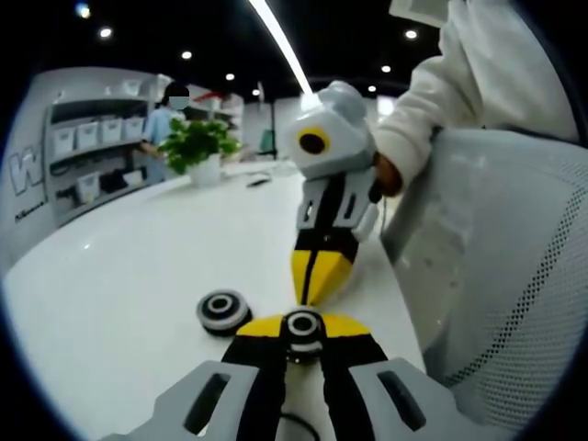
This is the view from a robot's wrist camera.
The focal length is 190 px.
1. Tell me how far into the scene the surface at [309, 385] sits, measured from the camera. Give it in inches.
3.6
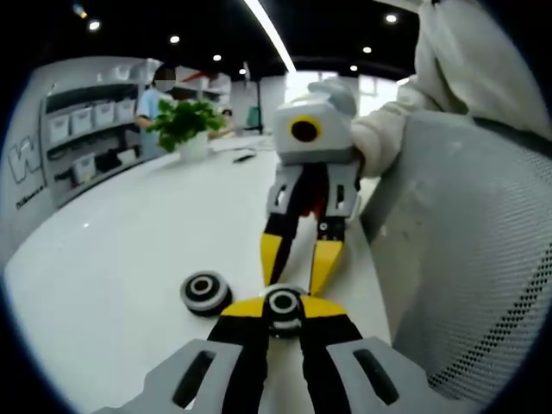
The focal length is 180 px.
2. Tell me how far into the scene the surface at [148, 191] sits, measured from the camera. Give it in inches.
16.7
